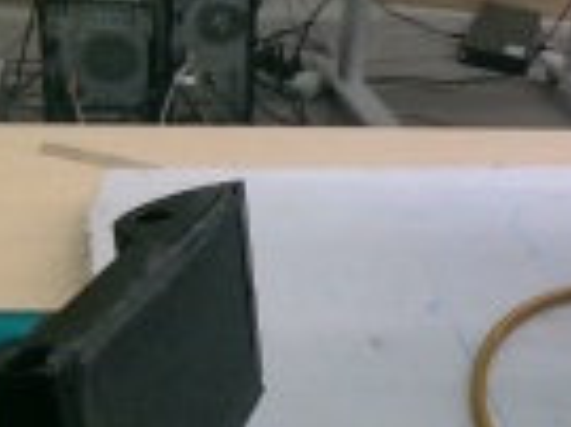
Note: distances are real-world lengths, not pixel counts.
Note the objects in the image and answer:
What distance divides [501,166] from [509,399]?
18.3cm

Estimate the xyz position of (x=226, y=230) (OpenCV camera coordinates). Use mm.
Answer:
(-5, 2, 97)

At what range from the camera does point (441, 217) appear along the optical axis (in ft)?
1.40

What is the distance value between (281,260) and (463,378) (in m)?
0.10

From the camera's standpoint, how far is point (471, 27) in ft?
8.16

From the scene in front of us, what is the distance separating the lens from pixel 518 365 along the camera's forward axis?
337mm

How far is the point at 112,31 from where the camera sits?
5.029 ft

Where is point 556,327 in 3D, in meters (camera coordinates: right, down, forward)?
(0.108, 0.046, 0.358)

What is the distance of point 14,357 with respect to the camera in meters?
0.07

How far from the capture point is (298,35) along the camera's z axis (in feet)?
7.65

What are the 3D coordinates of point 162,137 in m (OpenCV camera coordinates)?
(-0.062, -0.041, 0.519)

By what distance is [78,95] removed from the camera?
5.198 feet

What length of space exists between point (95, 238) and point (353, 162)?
0.15 meters

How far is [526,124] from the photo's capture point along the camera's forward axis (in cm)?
207.5

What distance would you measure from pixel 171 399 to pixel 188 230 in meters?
0.02

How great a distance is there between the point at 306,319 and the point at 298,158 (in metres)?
0.16

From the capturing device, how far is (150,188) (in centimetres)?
44.3
